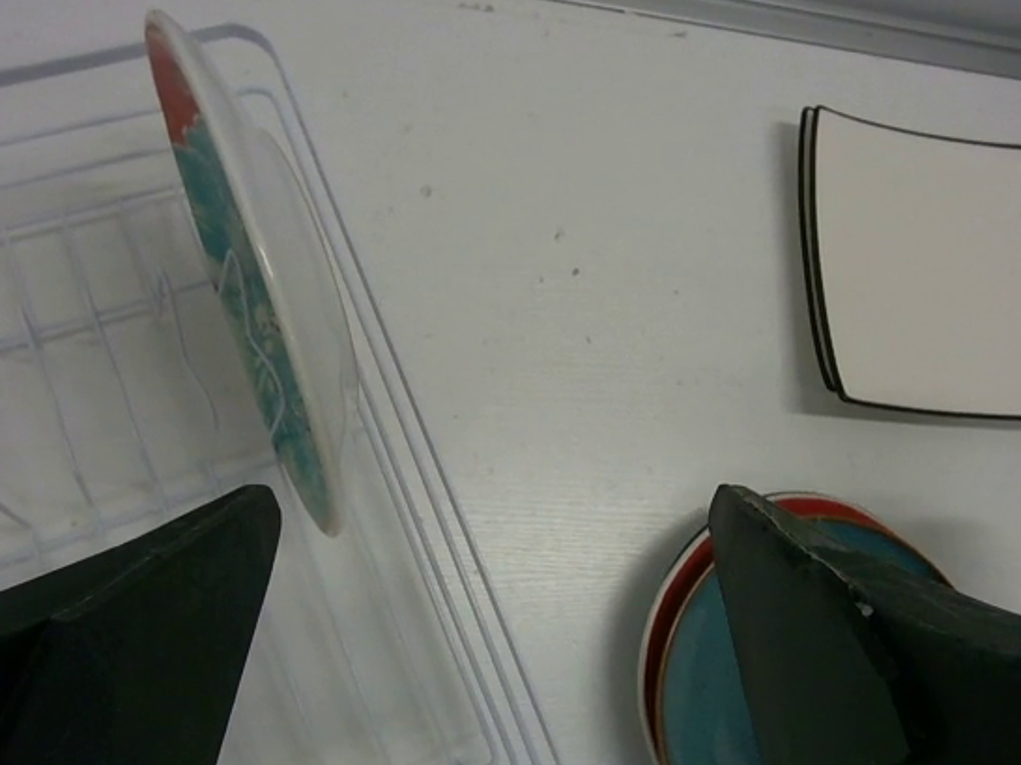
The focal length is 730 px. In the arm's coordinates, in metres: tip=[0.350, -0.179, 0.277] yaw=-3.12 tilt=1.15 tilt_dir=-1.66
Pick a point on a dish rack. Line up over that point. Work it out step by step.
Dish rack: at (86, 412)
Spot straight below the gripper: (397, 572)
Gap right in the image ≈ -0.168 m
Gap up in the image ≈ 0.083 m
Image right, in the arm's axes = (cos(yaw), sin(yaw)) = (cos(-3.12), sin(-3.12)) = (-1.000, -0.022)
Image up, in the arm's axes = (-sin(yaw), cos(yaw)) = (0.022, -1.000)
Move = gap right × image right + gap up × image up = -0.168 × (-1.000, -0.022) + 0.083 × (0.022, -1.000) = (0.170, -0.079) m
Target = tip + move = (0.350, -0.179) + (0.170, -0.079) = (0.520, -0.258) m
Length of the move = √(0.170² + (-0.079)²) = 0.187 m
Lined up to begin with (within 0.02 m)? 0.187 ≥ 0.02, so no
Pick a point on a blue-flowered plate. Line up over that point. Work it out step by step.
Blue-flowered plate: at (260, 234)
Spot straight below the gripper: (397, 572)
Gap right in the image ≈ -0.056 m
Gap up in the image ≈ 0.082 m
Image right, in the arm's axes = (cos(yaw), sin(yaw)) = (cos(-3.12), sin(-3.12)) = (-1.000, -0.022)
Image up, in the arm's axes = (-sin(yaw), cos(yaw)) = (0.022, -1.000)
Move = gap right × image right + gap up × image up = -0.056 × (-1.000, -0.022) + 0.082 × (0.022, -1.000) = (0.058, -0.081) m
Target = tip + move = (0.350, -0.179) + (0.058, -0.081) = (0.408, -0.260) m
Length of the move = √(0.058² + (-0.081)²) = 0.100 m
Lined up to begin with (within 0.02 m)? 0.100 ≥ 0.02, so no
